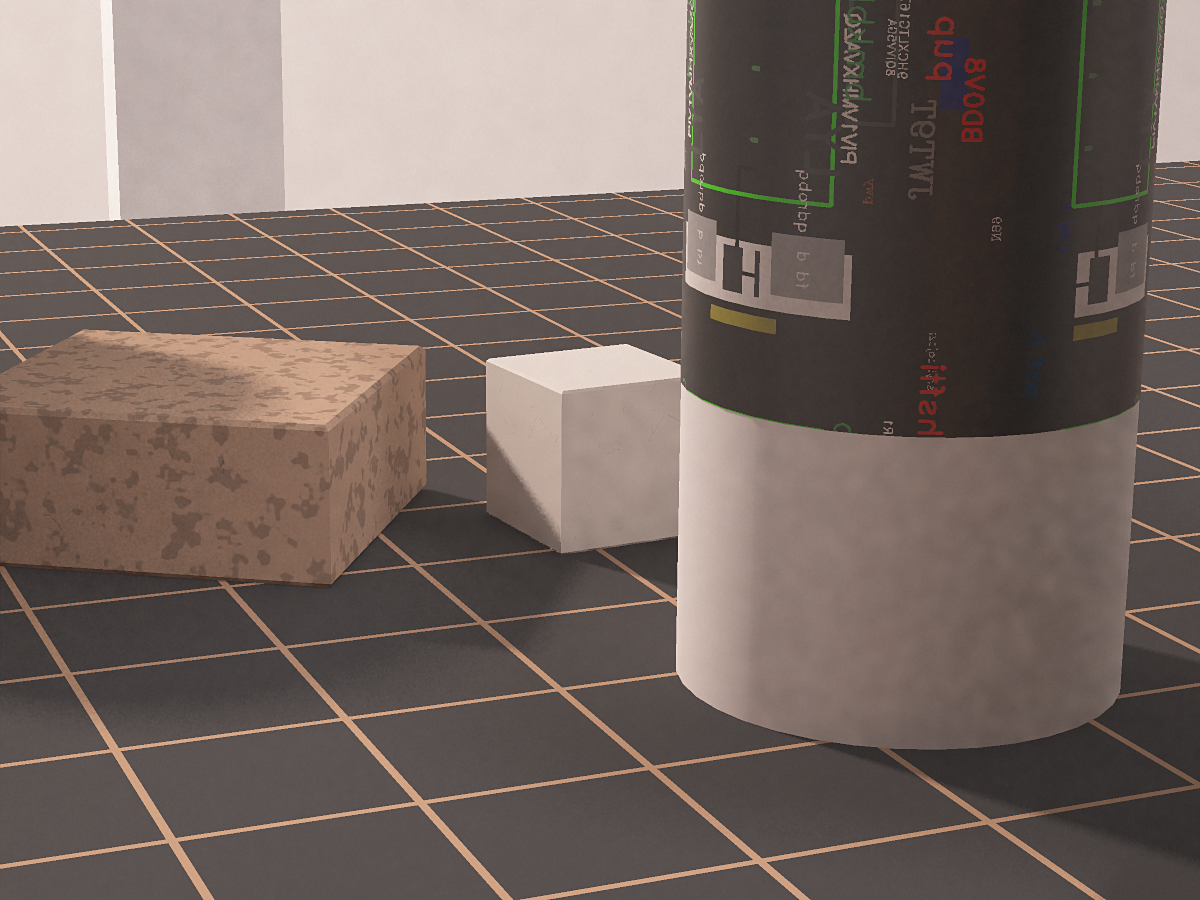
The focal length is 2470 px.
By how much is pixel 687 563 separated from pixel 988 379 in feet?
0.167

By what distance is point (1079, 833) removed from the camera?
28.3cm

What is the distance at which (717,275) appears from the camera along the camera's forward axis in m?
0.308

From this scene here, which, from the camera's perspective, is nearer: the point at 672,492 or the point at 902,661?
the point at 902,661

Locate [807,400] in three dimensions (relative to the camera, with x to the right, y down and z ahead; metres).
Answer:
(0.025, -0.006, 0.300)

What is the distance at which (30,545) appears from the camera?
374 mm

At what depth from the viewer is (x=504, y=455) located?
1.308 ft

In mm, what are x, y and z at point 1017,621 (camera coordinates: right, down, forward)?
(52, 21, 305)

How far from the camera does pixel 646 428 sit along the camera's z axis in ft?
1.270

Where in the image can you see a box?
(207, 454)

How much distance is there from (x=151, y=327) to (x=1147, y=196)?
0.966 feet

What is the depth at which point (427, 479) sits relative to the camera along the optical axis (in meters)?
0.428

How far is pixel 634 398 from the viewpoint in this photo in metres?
0.385

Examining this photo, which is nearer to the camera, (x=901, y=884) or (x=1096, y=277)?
(x=901, y=884)

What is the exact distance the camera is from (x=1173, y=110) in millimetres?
3302

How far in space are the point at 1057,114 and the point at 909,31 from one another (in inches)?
0.81

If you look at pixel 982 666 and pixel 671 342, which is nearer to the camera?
pixel 982 666
